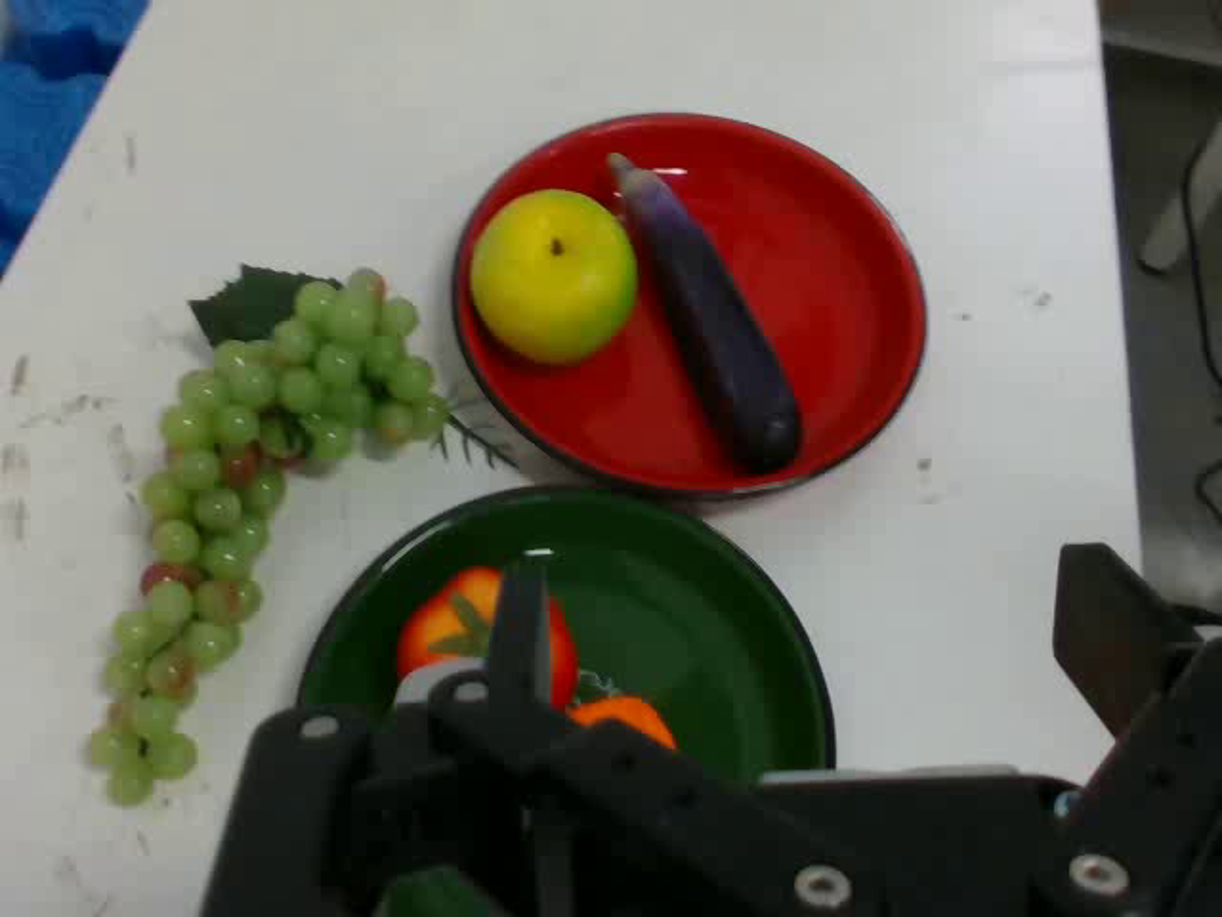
Suppose the length of the apple minus the length of the red plate at <816, 256> came out above zero. Must something have gone wrong?

yes

For a product photo, which of the apple or the red plate at <816, 256> would need the bigger light tent?

the red plate

If arms enter from the left and right edges of the photo and the nearer arm always does the grasp, should the right arm take the red plate at <816, 256>?

yes

